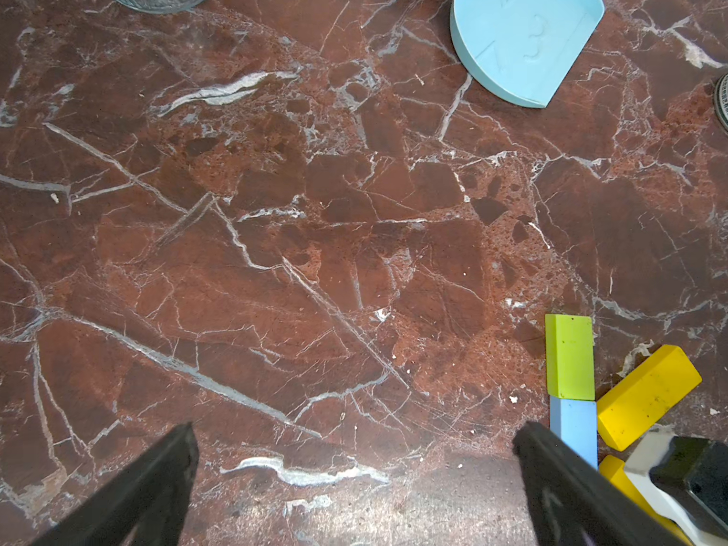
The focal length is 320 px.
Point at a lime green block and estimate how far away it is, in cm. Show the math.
Pixel: (570, 340)
Edges: (547, 357), (593, 356)
Size in the image = √((593 − 547)² + (357 − 356)²) = 46 px
True size ≈ 3.4 cm
Depth = focal length × true size / size in the image = 320 × 3.4 / 46 = 23.7 cm
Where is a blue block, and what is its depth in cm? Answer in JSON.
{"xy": [574, 415], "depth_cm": 24.5}
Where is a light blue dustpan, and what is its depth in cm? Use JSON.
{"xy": [526, 19], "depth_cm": 30.7}
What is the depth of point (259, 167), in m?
0.274
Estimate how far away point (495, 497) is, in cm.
24.7
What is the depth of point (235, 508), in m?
0.235
